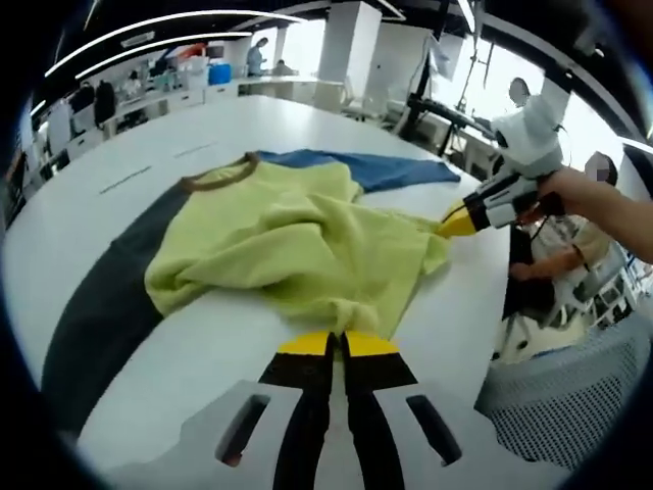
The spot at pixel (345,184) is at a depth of 30 cm.
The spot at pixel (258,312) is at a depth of 16 cm.
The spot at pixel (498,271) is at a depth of 24 cm.
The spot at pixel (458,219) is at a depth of 22 cm.
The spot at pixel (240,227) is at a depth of 22 cm.
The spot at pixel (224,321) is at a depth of 15 cm.
